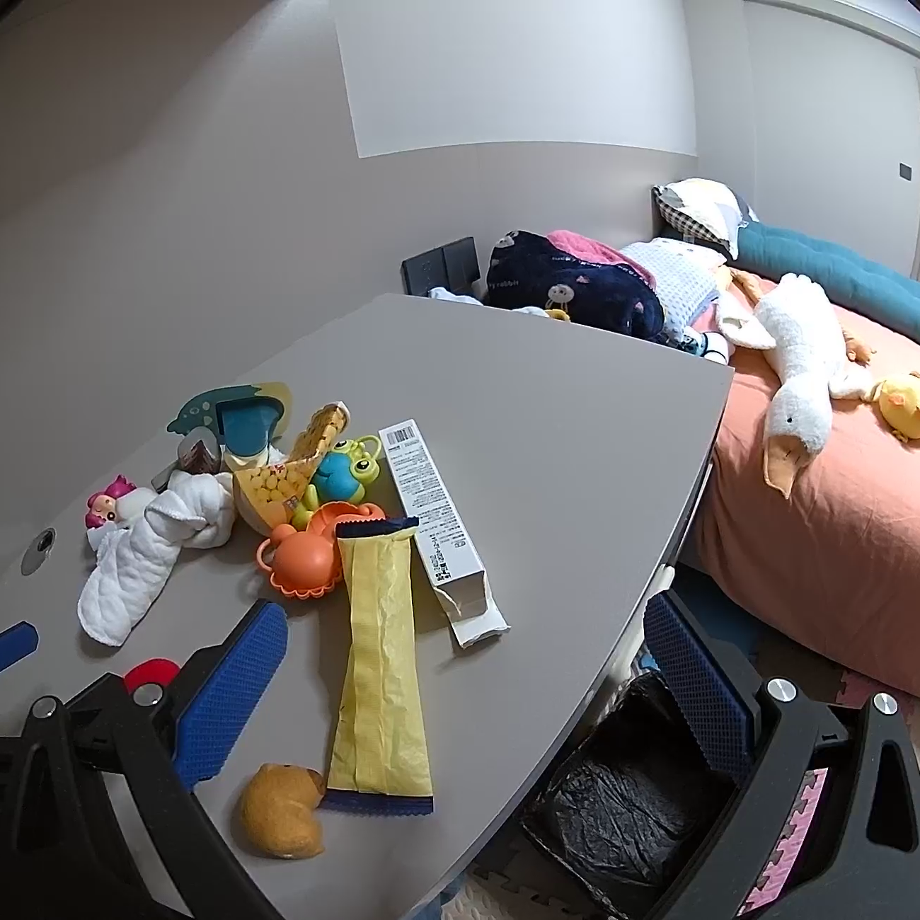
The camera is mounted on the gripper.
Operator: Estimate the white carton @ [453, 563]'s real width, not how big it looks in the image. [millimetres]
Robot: 26 millimetres
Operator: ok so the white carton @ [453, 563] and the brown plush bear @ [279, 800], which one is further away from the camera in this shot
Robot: the white carton
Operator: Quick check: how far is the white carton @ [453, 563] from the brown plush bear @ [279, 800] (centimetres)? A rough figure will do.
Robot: 14 centimetres
